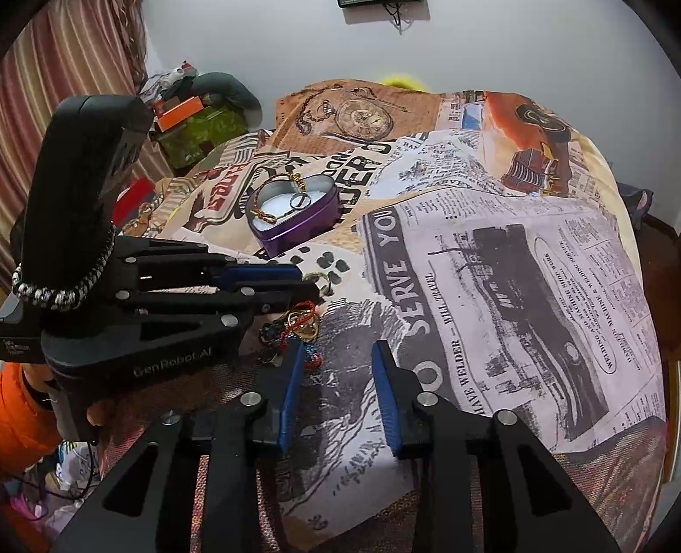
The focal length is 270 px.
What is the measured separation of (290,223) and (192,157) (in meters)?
1.599

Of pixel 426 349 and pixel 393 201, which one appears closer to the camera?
pixel 426 349

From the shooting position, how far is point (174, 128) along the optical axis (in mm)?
1188

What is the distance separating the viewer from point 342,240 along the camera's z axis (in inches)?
7.69

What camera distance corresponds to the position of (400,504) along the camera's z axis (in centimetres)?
6.7

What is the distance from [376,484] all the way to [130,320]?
0.109 metres

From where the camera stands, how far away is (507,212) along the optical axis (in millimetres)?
205

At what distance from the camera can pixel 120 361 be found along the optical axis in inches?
2.39

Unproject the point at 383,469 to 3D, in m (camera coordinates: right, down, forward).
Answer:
(0.017, 0.071, 0.079)

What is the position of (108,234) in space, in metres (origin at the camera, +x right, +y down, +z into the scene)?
(-0.110, -0.021, 0.091)

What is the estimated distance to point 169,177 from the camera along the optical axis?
1480 mm

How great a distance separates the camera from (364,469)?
80mm

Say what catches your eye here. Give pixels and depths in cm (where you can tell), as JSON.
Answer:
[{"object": "newspaper-print blanket", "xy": [495, 277], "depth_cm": 16.8}, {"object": "striped curtain", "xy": [60, 82]}]

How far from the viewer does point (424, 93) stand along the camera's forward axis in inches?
24.14

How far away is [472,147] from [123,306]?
1.422 ft

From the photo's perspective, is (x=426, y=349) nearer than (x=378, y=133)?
Yes

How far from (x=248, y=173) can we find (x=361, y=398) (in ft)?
1.180

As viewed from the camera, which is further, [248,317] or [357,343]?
[357,343]
